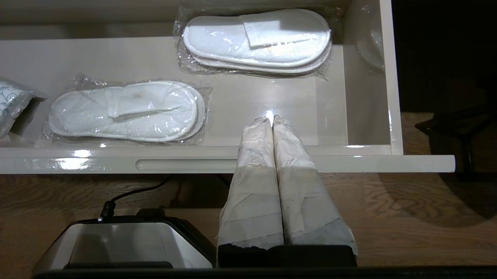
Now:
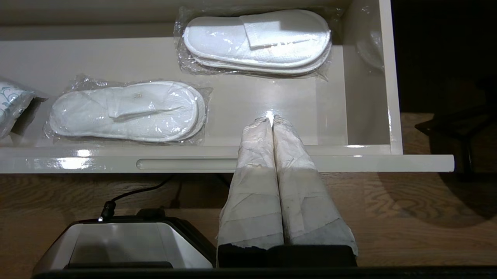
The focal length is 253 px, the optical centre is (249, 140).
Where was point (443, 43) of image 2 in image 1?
[443, 42]
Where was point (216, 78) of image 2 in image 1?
[216, 78]
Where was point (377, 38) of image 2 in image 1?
[377, 37]
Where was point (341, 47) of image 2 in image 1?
[341, 46]
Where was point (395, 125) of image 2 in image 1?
[395, 125]
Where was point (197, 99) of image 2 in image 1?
[197, 98]
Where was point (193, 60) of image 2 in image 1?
[193, 60]
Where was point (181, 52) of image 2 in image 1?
[180, 52]
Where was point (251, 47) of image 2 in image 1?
[250, 47]
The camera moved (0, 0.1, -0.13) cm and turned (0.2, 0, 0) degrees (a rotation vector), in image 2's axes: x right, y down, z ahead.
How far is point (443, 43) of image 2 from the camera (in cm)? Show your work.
Match in image 1: (443, 42)
Lens distortion: small
Without the rotation = (443, 42) rotated by (-0.2, 0, 0) degrees = (443, 43)
Parallax in x = 443 - 443 = 0 px, too small to triangulate
Depth ≈ 87.3 cm
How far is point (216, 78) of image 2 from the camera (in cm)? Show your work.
Match in image 1: (216, 78)
Lens distortion: small
Without the rotation = (216, 78) rotated by (-0.2, 0, 0) degrees = (216, 79)
Parallax in y = 79 - 78 = 1 px, too small to triangulate
Depth ≈ 49.8 cm
